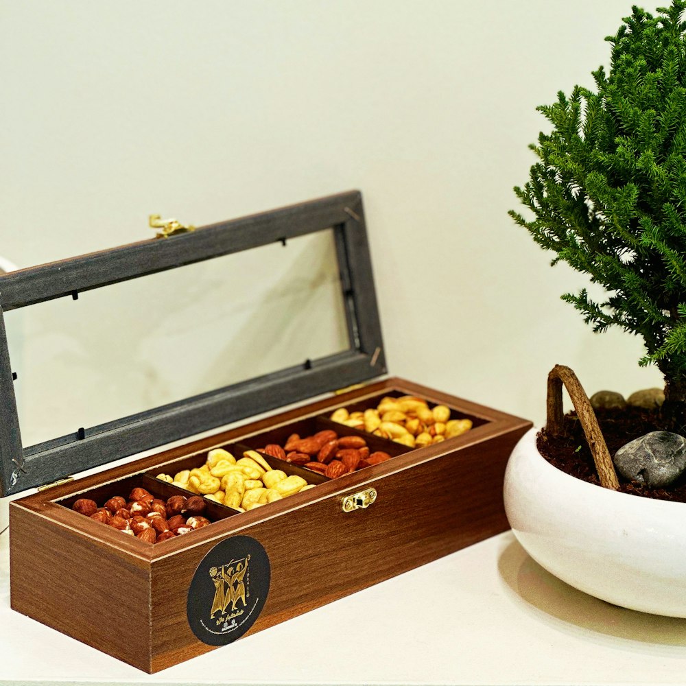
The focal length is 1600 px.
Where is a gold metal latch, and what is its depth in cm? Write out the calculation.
Location: (168, 226)
Opposite edges: (148, 222), (193, 230)
Apparent size = √((193 - 148)² + (230 - 222)²) = 46 px
Real size ≈ 2.9 cm
Depth = focal length · real size / apparent size = 1600 · 2.9 / 46 = 100.9 cm
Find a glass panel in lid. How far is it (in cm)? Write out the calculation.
Location: (175, 335)
Opposite edges: (16, 385), (340, 283)
Apparent size = √((340 - 16)² + (385 - 283)²) = 340 px
Real size ≈ 23.0 cm
Depth = focal length · real size / apparent size = 1600 · 23.0 / 340 = 108.2 cm
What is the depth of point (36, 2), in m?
1.014
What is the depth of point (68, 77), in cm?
103.0
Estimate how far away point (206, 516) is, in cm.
90.7
